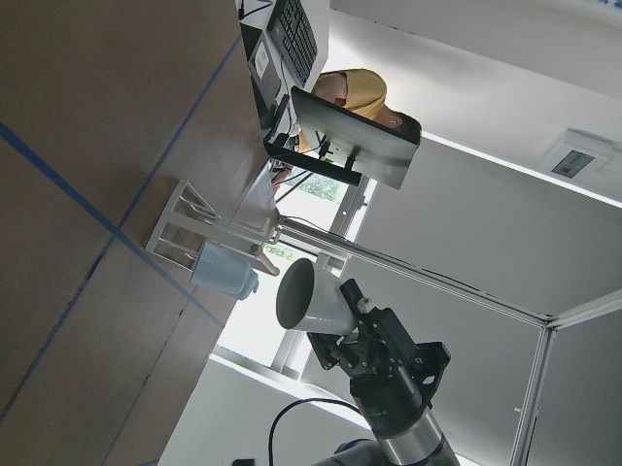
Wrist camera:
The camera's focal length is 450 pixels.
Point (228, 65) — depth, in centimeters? 77.3
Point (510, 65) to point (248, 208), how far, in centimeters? 165.7
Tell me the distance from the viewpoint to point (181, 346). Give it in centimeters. 107.7
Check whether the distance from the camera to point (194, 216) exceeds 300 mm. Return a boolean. True
